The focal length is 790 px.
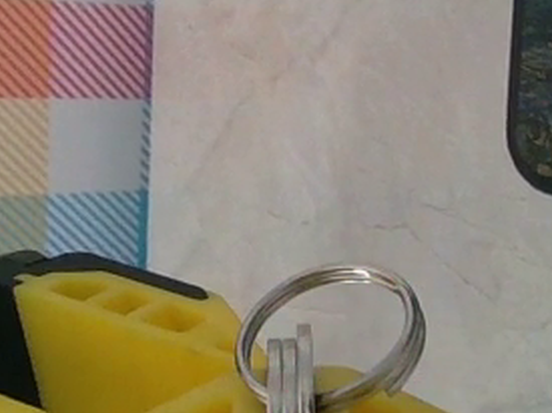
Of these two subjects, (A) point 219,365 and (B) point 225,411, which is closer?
(B) point 225,411

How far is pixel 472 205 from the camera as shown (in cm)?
32.5

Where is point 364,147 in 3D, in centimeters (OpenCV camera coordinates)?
(4.4, -3.0, 39.3)

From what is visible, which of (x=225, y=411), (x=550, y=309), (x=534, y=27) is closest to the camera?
(x=225, y=411)

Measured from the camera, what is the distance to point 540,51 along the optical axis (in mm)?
175

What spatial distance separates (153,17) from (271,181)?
24.9 cm

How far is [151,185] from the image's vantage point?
2.249 ft

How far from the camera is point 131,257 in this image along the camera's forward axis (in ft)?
2.506

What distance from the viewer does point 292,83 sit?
45.4cm

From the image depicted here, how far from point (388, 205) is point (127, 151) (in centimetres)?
41.3

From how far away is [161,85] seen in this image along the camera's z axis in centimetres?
65.4

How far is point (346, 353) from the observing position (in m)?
0.419

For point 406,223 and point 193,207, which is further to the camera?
point 193,207

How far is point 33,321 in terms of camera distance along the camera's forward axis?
0.159 metres

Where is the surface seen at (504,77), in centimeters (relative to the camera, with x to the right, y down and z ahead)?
(8.9, -5.1, 30.3)

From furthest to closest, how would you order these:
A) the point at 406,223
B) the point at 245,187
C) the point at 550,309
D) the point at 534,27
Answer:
the point at 245,187 > the point at 406,223 > the point at 550,309 > the point at 534,27

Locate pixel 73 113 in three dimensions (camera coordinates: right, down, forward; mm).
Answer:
(-183, -85, 708)

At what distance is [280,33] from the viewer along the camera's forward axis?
1.518 feet

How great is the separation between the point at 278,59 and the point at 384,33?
0.109 meters

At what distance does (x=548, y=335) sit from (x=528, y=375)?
0.80 inches

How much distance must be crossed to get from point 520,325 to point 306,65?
0.646ft

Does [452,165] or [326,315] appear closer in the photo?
[452,165]
